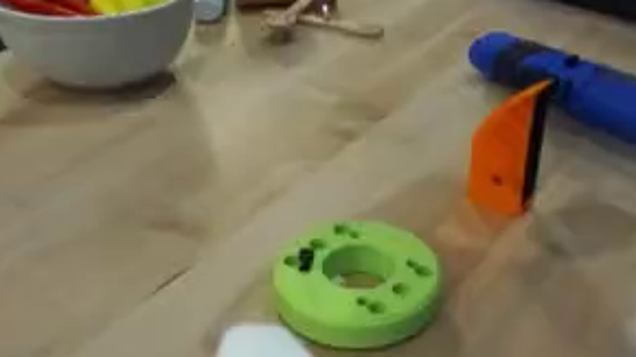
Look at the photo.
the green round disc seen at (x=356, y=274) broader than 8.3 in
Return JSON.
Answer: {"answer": false}
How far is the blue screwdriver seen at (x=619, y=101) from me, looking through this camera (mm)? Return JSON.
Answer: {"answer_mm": 569}
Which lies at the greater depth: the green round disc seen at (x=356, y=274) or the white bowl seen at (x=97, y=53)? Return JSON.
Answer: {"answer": "white bowl"}
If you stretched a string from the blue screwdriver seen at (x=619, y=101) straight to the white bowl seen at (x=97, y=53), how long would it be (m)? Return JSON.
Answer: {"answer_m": 0.369}
